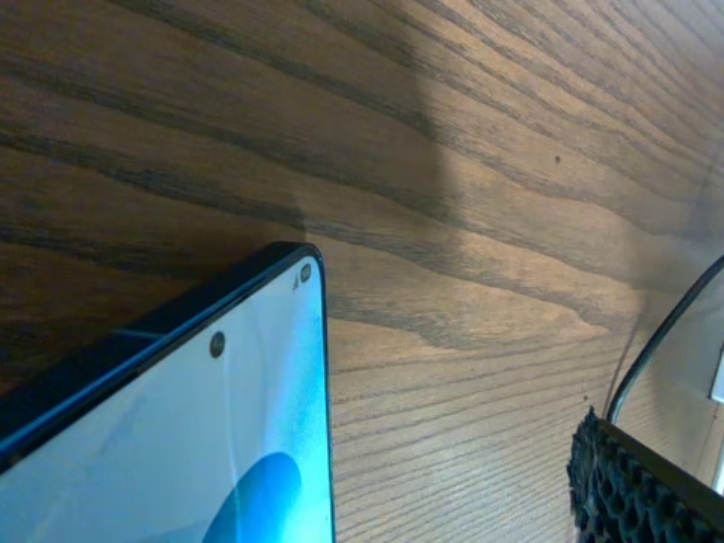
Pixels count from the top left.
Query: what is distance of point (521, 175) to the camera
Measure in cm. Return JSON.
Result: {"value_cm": 14.1}
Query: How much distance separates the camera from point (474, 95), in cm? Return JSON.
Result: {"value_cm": 12.2}
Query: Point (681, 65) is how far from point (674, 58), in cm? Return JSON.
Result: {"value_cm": 0.8}
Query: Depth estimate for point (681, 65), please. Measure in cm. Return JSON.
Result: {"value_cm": 19.1}
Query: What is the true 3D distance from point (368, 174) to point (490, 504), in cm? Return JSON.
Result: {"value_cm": 13.5}
